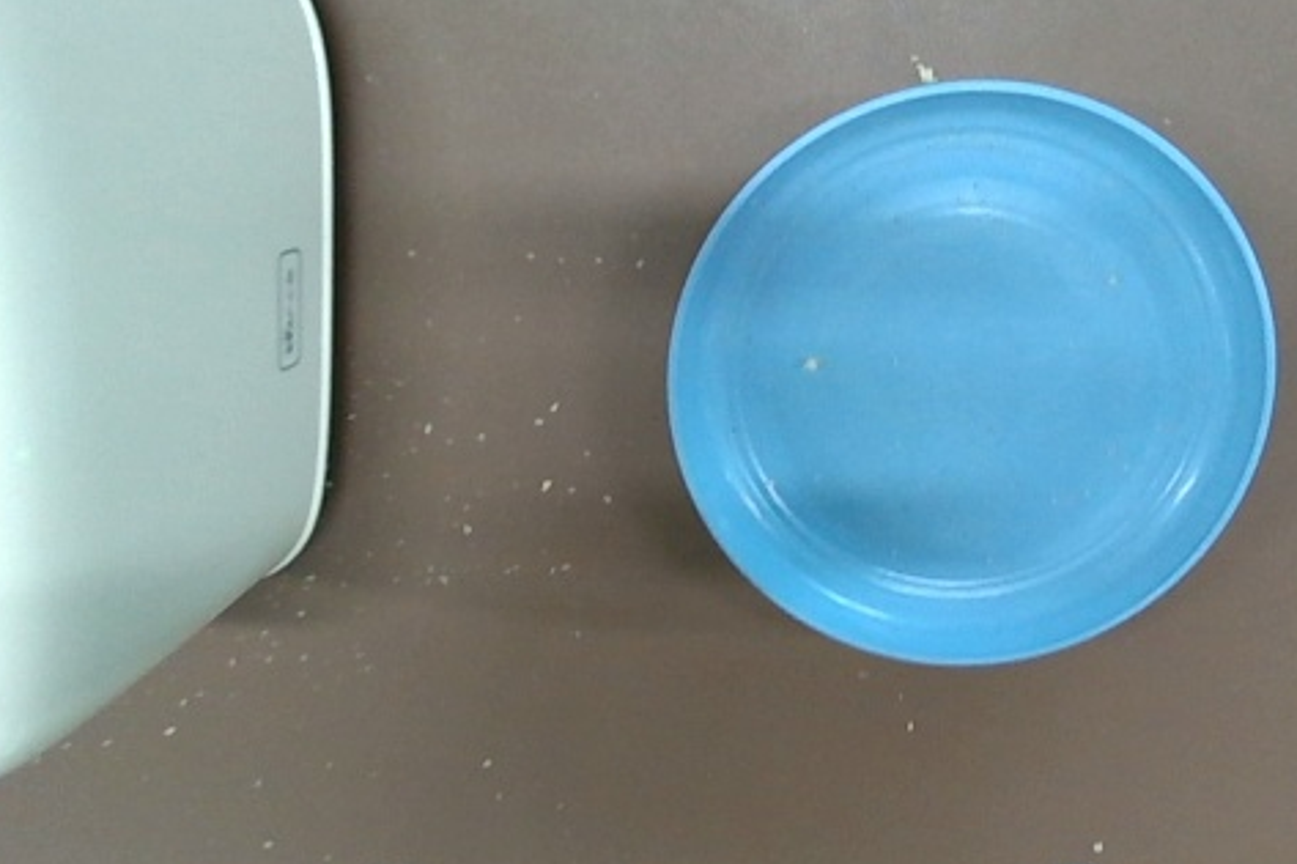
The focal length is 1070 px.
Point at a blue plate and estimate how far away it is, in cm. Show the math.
Location: (974, 355)
Endpoints: (670, 373), (1273, 373)
Size in pixels = 1273 - 670 = 603 px
Real size ≈ 19.5 cm
Depth = focal length · real size / size in pixels = 1070 · 19.5 / 603 = 34.6 cm
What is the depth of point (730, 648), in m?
0.414
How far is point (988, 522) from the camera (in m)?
0.383
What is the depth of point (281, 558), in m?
0.357
